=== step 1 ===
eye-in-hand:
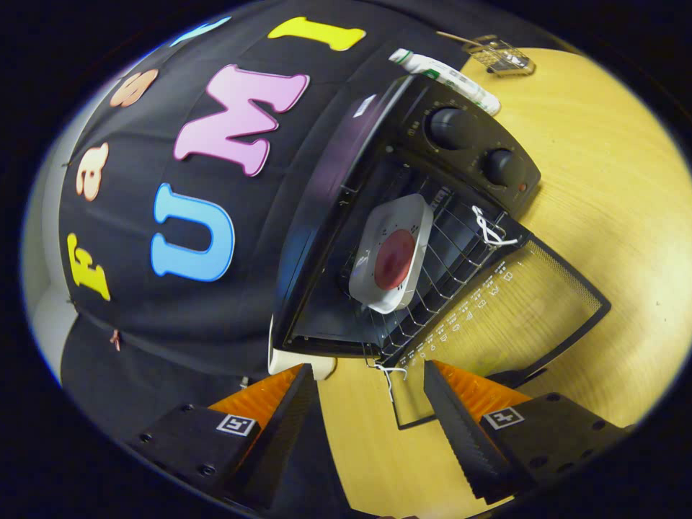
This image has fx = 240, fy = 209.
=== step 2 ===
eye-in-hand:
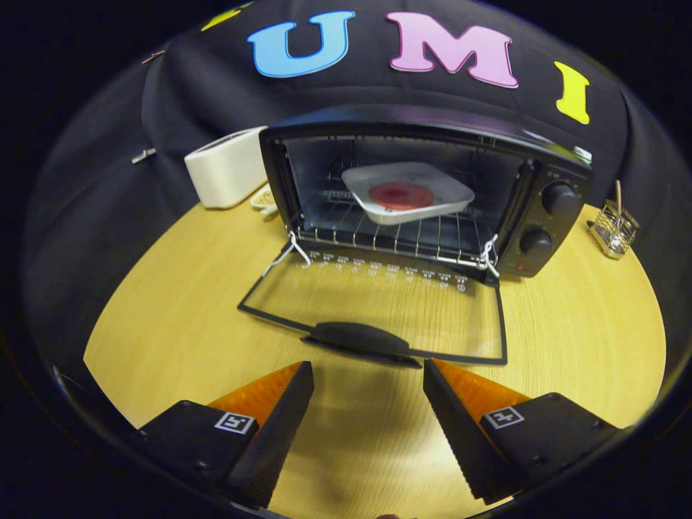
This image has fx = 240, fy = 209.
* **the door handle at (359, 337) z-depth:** 20.2cm
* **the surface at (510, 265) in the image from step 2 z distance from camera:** 22.5cm
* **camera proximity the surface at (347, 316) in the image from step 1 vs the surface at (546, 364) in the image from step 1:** the surface at (546, 364) in the image from step 1
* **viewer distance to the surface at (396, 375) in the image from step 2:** 18.1cm
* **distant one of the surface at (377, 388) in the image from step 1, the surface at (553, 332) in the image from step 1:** the surface at (377, 388) in the image from step 1
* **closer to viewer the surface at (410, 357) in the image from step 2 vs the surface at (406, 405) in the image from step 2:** the surface at (406, 405) in the image from step 2
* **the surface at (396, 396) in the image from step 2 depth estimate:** 16.6cm
